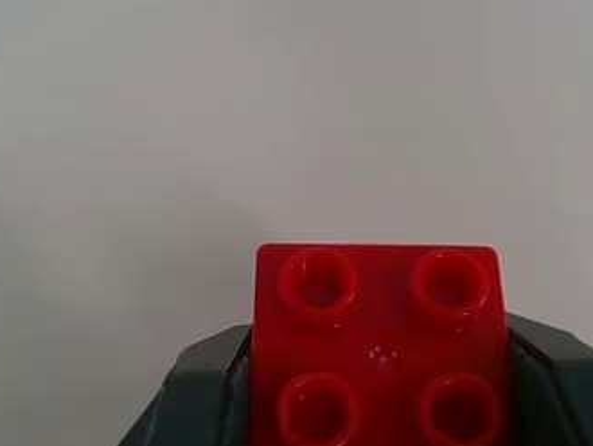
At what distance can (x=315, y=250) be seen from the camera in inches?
3.36

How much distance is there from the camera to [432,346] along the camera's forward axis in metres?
0.08

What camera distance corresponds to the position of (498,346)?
3.22 inches

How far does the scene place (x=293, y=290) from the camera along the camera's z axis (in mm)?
84

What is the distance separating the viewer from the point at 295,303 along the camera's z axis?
82 millimetres

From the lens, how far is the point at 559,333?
0.08 metres

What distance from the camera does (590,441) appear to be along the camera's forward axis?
0.06 m

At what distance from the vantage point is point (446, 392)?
0.08 m

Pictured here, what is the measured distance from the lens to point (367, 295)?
3.33 inches
